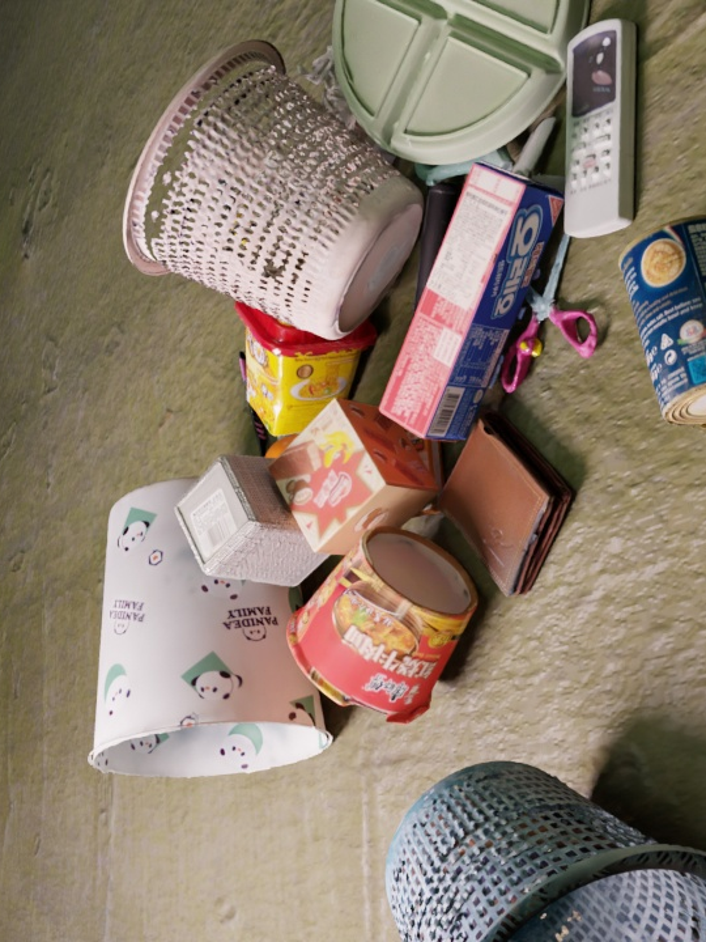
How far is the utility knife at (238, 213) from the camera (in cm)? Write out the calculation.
Opposite edges: (234, 174), (245, 254)
Physical size across the view ≈ 8.2 cm
Apparent size = √((245 − 234)² + (254 − 174)²) = 81 px
Focal length ≈ 1200 px
Distance = focal length × physical size / apparent size = 1200 × 8.2 / 81 = 121.5 cm
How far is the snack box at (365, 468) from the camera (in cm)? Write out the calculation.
Opposite edges: (293, 518), (433, 443)
Physical size across the view ≈ 13.3 cm
Apparent size = √((433 − 293)² + (518 − 443)²) = 159 px
Distance = focal length × physical size / apparent size = 1200 × 13.3 / 159 = 100.4 cm
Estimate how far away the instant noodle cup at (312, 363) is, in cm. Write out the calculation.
Opposite edges: (244, 337), (377, 337)
Physical size across the view ≈ 12.7 cm
Apparent size = 377 − 244 = 133 px
Distance = focal length × physical size / apparent size = 1200 × 12.7 / 133 = 114.6 cm
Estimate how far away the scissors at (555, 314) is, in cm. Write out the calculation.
Opposite edges: (571, 236), (506, 393)
Physical size across the view ≈ 12.9 cm
Apparent size = √((571 − 506)² + (393 − 236)²) = 170 px
Distance = focal length × physical size / apparent size = 1200 × 12.9 / 170 = 91.1 cm
